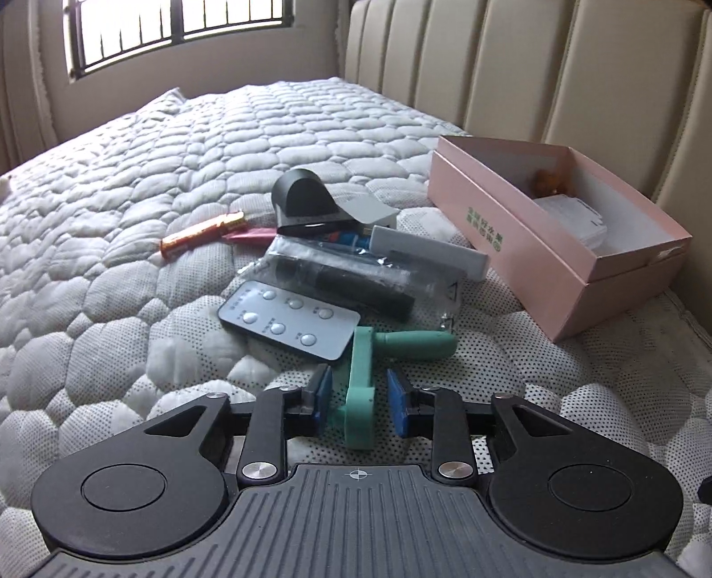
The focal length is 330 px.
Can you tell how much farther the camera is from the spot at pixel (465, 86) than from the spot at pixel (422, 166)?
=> roughly 9.5 cm
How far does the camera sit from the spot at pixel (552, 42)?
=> roughly 29.1 cm
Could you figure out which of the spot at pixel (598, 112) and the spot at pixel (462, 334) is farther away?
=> the spot at pixel (598, 112)
